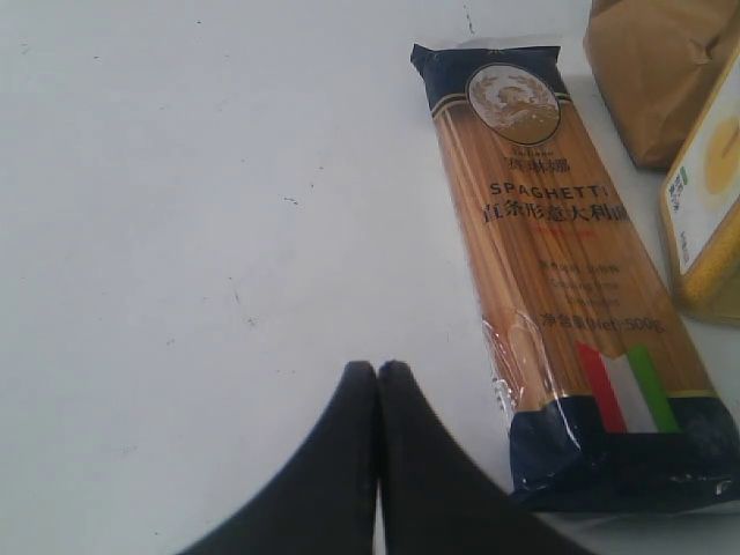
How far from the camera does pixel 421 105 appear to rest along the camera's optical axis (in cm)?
38.3

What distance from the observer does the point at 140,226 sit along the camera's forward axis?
0.309 meters

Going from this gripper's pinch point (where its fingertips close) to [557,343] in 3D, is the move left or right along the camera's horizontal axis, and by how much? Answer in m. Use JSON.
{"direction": "right", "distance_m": 0.059}

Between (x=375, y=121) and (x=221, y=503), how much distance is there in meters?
0.244

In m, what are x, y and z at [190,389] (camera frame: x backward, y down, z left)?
(-0.246, 0.059, 0.076)

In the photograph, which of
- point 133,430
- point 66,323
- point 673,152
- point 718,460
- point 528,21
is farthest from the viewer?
point 528,21

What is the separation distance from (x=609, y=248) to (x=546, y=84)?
0.138 m

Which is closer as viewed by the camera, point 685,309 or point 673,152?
point 685,309

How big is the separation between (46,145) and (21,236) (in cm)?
7.7

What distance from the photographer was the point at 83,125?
0.367 metres

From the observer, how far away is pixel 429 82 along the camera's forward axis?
353 mm

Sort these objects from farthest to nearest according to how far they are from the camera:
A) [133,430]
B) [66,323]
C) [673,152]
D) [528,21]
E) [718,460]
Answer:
[528,21] → [673,152] → [66,323] → [133,430] → [718,460]

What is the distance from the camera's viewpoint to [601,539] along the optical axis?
0.203 m

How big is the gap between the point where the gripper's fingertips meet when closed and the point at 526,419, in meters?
0.068

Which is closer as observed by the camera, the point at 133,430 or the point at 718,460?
the point at 718,460

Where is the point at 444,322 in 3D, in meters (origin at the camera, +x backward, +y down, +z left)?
(-0.268, 0.033, -0.036)

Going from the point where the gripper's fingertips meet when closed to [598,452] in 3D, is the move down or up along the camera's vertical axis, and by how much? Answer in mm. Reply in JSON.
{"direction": "down", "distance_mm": 22}

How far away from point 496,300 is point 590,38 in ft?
0.786

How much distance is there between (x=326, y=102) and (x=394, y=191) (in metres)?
0.097

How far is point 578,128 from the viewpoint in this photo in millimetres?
304

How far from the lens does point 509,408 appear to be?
176 mm

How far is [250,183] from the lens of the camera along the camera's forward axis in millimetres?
331

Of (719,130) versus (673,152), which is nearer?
(719,130)

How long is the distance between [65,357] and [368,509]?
0.232 metres

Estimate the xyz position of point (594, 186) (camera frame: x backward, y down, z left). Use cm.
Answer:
(-26.6, -3.0, -10.6)

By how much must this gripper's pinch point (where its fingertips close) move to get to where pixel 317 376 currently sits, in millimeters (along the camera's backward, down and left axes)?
(-129, 23, 24)

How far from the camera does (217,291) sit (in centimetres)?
27.9
